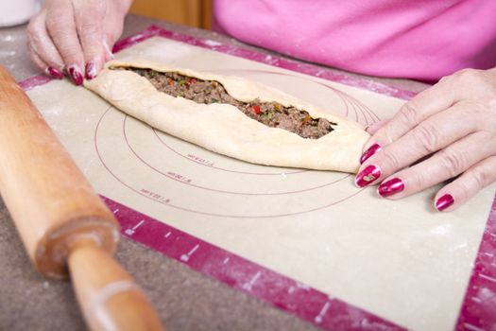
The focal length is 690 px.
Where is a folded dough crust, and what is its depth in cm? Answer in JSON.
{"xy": [231, 120], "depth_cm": 55.4}
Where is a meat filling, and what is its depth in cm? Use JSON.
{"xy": [249, 109], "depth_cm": 57.2}
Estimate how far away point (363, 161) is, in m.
0.516
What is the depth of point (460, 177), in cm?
49.8
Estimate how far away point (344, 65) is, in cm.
68.4
